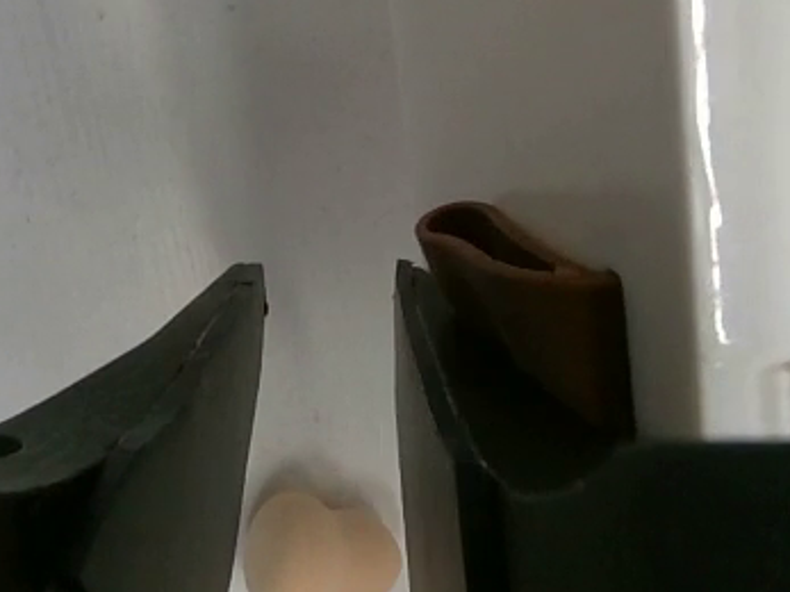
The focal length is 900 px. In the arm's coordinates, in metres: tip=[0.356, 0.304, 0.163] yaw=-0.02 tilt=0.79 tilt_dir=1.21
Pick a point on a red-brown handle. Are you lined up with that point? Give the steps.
Red-brown handle: pixel (529, 306)
Going straight down, the gripper lands at: (200, 165)
Error right in the picture ≈ 0.006 m
Error up in the picture ≈ 0.012 m (measured parallel to the ground, though from here the point appears below the landing spot)
Picture right, in the arm's axes = (cos(yaw), sin(yaw)) = (cos(-0.02), sin(-0.02)) = (1.000, -0.020)
Picture up, in the arm's axes = (-sin(yaw), cos(yaw)) = (0.020, 1.000)
Move = error right · picture right + error up · picture up = 0.006 · (1.000, -0.020) + 0.012 · (0.020, 1.000) = (0.006, 0.012) m
New position = tip + move = (0.356, 0.304) + (0.006, 0.012) = (0.362, 0.316) m
Distance to move = √(0.006² + 0.012²) = 0.013 m
Lined up (within 0.02 m)? 0.013 < 0.02, so yes
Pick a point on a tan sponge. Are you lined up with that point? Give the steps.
Tan sponge: pixel (319, 554)
Going straight down, the gripper lands at: (200, 165)
Error right in the picture ≈ 0.032 m
Error up in the picture ≈ -0.124 m
Picture right, in the arm's axes = (cos(yaw), sin(yaw)) = (cos(-0.02), sin(-0.02)) = (1.000, -0.020)
Picture up, in the arm's axes = (-sin(yaw), cos(yaw)) = (0.020, 1.000)
Move = error right · picture right + error up · picture up = 0.032 · (1.000, -0.020) + (-0.124) · (0.020, 1.000) = (0.030, -0.125) m
New position = tip + move = (0.356, 0.304) + (0.030, -0.125) = (0.386, 0.179) m
Distance to move = √(0.030² + (-0.125)²) = 0.129 m
Lined up (within 0.02 m)? 0.129 ≥ 0.02, so no
